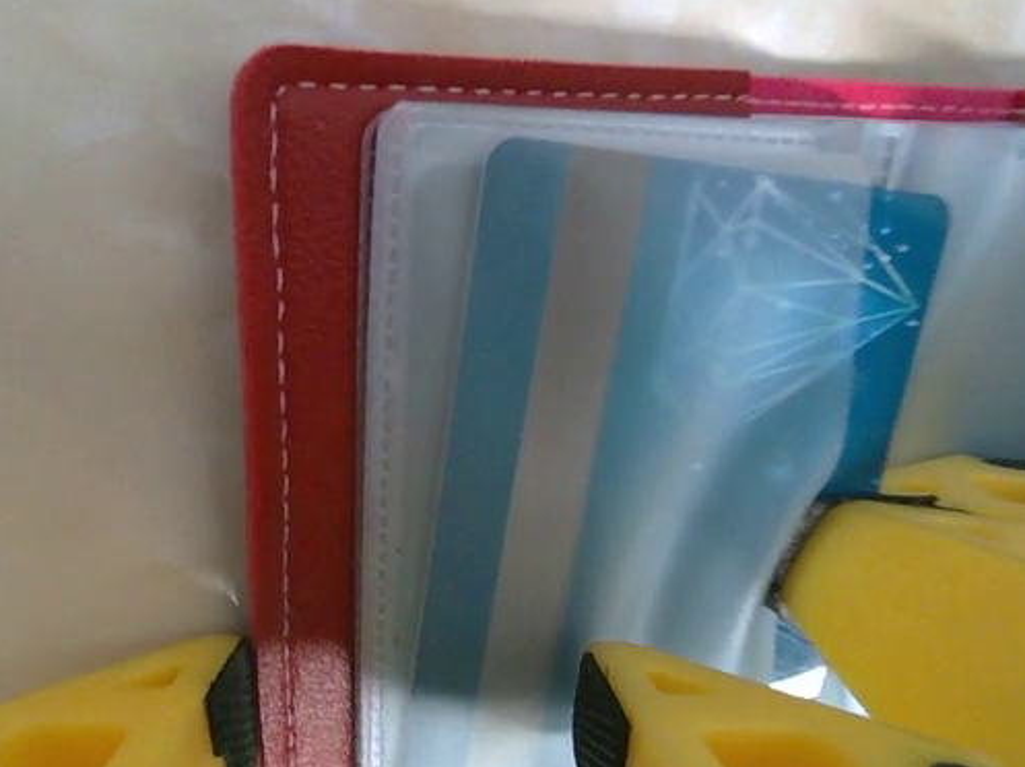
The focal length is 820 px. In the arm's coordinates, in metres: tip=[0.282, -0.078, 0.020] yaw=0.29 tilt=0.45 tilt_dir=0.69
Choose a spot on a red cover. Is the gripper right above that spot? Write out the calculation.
Red cover: at (308, 106)
Where the gripper would land: (418, 678)
Gap right in the picture ≈ -0.011 m
Gap up in the picture ≈ 0.063 m
Picture right, in the arm's axes = (cos(yaw), sin(yaw)) = (cos(0.29), sin(0.29)) = (0.958, 0.286)
Picture up, in the arm's axes = (-sin(yaw), cos(yaw)) = (-0.286, 0.958)
Move = gap right × picture right + gap up × picture up = -0.011 × (0.958, 0.286) + 0.063 × (-0.286, 0.958) = (-0.029, 0.057) m
New position = tip + move = (0.282, -0.078) + (-0.029, 0.057) = (0.253, -0.021) m
Distance to move = √((-0.029)² + 0.057²) = 0.064 m
Lined up (within 0.02 m)? 0.064 ≥ 0.02, so no
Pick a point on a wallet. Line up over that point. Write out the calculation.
Wallet: at (386, 168)
Where the gripper would land: (418, 678)
Gap right in the picture ≈ -0.004 m
Gap up in the picture ≈ 0.057 m
Picture right, in the arm's axes = (cos(yaw), sin(yaw)) = (cos(0.29), sin(0.29)) = (0.958, 0.286)
Picture up, in the arm's axes = (-sin(yaw), cos(yaw)) = (-0.286, 0.958)
Move = gap right × picture right + gap up × picture up = -0.004 × (0.958, 0.286) + 0.057 × (-0.286, 0.958) = (-0.020, 0.053) m
New position = tip + move = (0.282, -0.078) + (-0.020, 0.053) = (0.262, -0.025) m
Distance to move = √((-0.020)² + 0.053²) = 0.057 m
Already lined up (within 0.02 m)? 0.057 ≥ 0.02, so no
